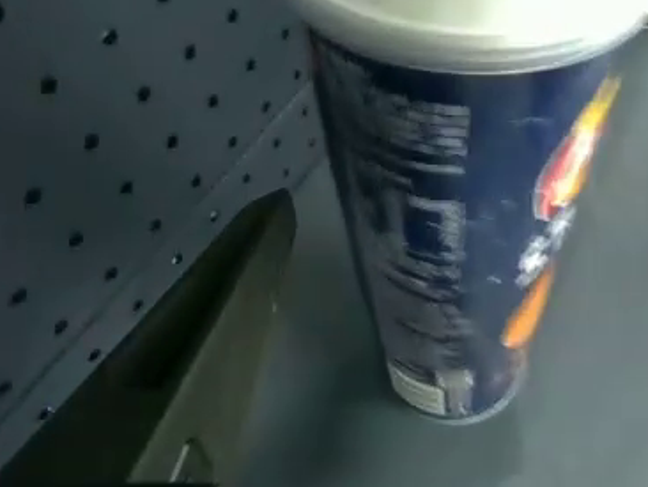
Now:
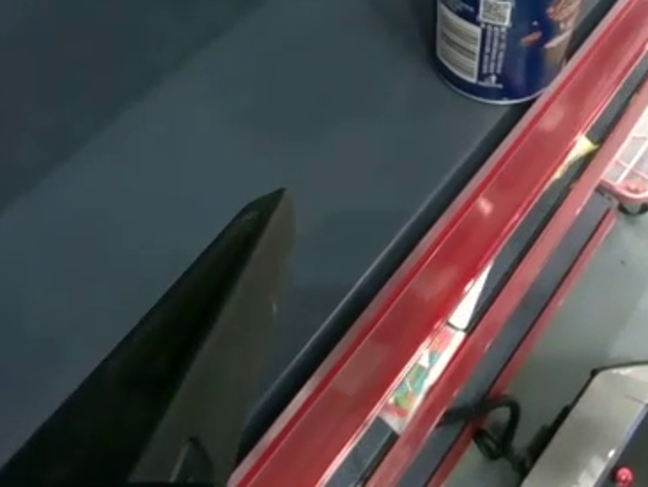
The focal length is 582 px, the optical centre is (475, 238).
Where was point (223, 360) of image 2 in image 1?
on the gripper
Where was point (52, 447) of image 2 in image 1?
on the gripper
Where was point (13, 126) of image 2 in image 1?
out of view
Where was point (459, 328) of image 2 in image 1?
out of view
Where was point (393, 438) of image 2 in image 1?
out of view
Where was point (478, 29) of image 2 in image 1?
out of view
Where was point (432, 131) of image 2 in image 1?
out of view
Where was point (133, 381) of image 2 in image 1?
on the gripper
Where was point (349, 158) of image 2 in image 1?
out of view
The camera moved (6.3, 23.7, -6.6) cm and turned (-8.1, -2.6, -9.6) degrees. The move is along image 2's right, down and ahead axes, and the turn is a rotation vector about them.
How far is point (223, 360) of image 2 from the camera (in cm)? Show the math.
Match in image 1: it moves with the camera, so can't triangulate
Depth by eye ≈ 9.0 cm
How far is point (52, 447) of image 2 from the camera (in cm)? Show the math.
Match in image 1: it moves with the camera, so can't triangulate
Depth by eye ≈ 6.8 cm
